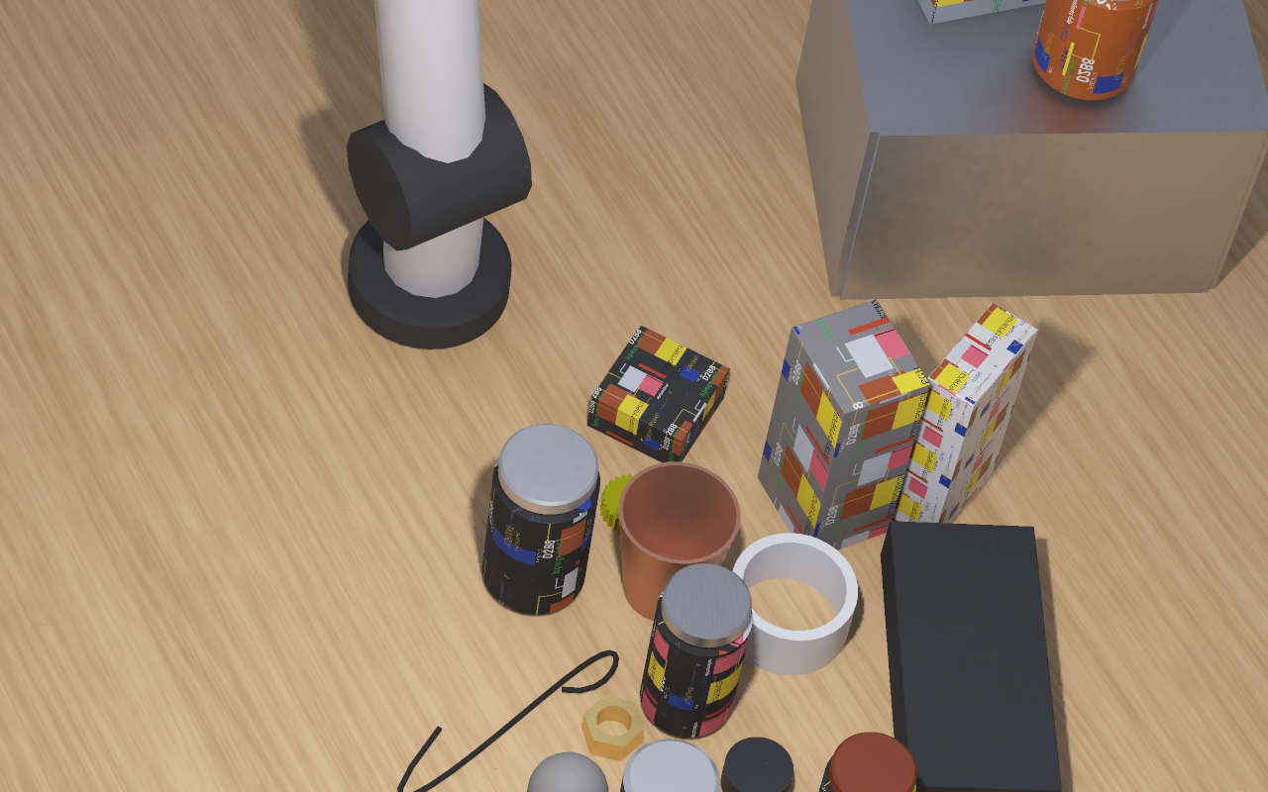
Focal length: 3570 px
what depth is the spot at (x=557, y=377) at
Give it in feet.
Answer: 9.0 ft
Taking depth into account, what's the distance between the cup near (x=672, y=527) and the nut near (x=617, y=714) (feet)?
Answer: 0.5 ft
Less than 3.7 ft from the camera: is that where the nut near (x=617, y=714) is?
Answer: no
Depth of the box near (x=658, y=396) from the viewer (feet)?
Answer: 8.8 ft
